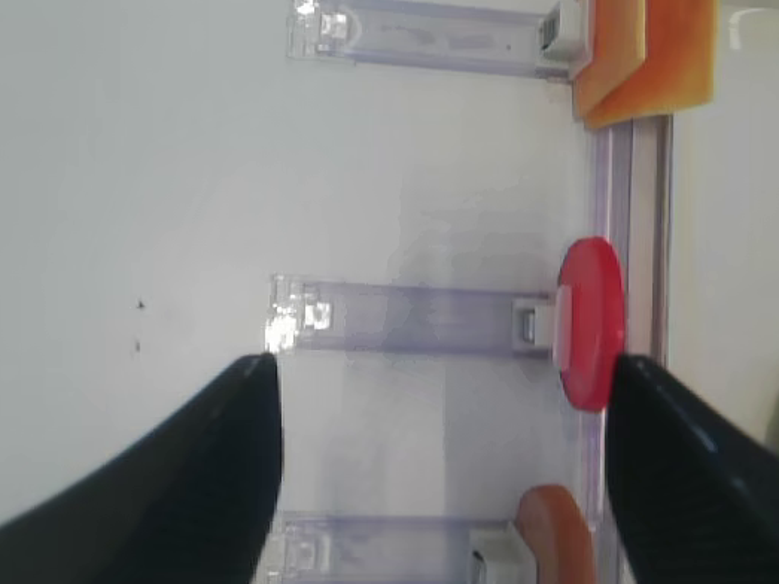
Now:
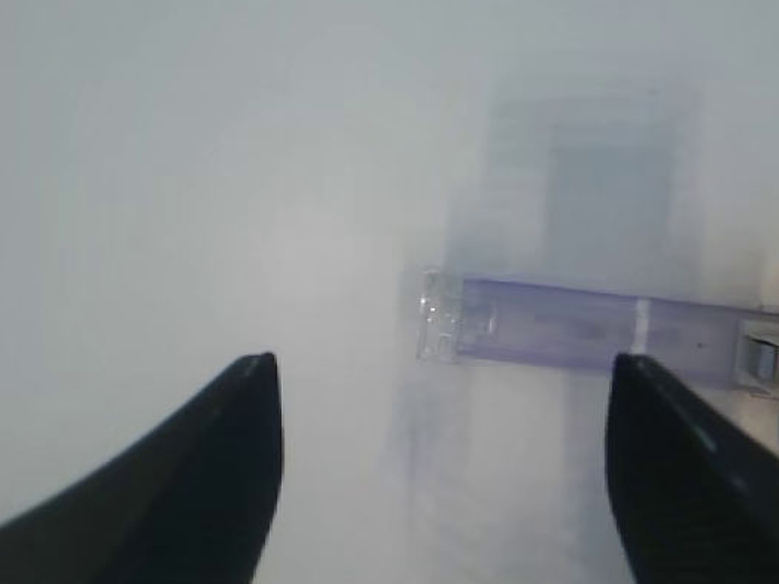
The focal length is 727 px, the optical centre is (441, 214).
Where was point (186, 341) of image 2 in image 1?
[82, 52]
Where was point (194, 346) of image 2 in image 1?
[89, 55]
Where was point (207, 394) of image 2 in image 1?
on the gripper
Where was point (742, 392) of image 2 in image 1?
[541, 80]
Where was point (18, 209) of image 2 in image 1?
out of view
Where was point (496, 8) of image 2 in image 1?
out of view
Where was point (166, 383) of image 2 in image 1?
[64, 87]
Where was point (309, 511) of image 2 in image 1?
[196, 190]
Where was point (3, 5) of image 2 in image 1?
out of view
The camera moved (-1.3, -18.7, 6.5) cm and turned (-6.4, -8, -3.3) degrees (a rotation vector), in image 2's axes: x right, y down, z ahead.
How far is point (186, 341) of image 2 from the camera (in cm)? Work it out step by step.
Match in image 1: (82, 52)
Lens distortion: small
Without the rotation = (82, 52) rotated by (6.4, 8, 3.3) degrees = (203, -41)
Disparity in y = -41 - 341 = -382 px
Pixels from centre = -41 - 214 = -255 px
Depth = (focal length * move down - pixels from centre * move ahead) / disparity = (727 * (-18.7) - (-255) * 6.5) / (-382) = (-13594.9 - (-1657.5)) / (-382) = -11937.4 / (-382) = 31.2 cm
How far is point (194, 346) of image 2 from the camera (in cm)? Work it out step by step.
Match in image 1: (89, 55)
Lens distortion: small
Without the rotation = (89, 55) rotated by (6.4, 8, 3.3) degrees = (210, -38)
Disparity in y = -38 - 346 = -384 px
Pixels from centre = -38 - 214 = -252 px
Depth = (focal length * move down - pixels from centre * move ahead) / disparity = (727 * (-18.7) - (-252) * 6.5) / (-384) = (-13594.9 - (-1638)) / (-384) = -11956.9 / (-384) = 31.1 cm
